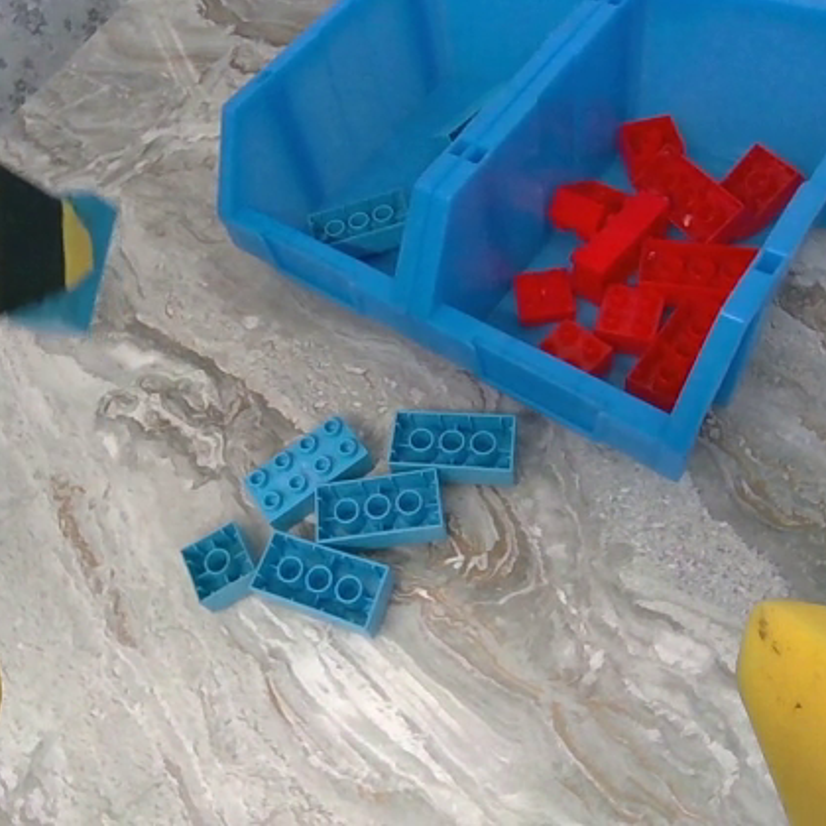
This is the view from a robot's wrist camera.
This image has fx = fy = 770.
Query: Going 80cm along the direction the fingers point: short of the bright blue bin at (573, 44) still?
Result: nope
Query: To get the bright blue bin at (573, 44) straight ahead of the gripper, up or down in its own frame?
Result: up
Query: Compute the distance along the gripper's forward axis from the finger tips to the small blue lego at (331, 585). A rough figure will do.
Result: 0.22m
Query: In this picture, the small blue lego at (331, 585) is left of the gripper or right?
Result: left
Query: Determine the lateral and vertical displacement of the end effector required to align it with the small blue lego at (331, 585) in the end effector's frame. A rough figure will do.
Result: 0.01m left; 0.19m down
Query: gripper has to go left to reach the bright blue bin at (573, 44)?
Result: nope
